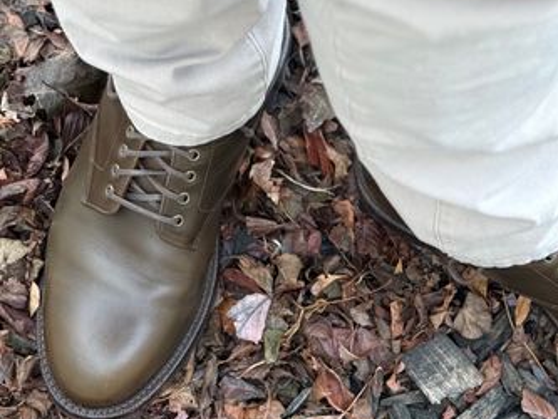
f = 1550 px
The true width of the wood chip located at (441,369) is 4 cm.
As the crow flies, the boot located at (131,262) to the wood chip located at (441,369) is 21 cm.
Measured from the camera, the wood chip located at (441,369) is 101 cm away.
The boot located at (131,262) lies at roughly 99 cm from the camera.
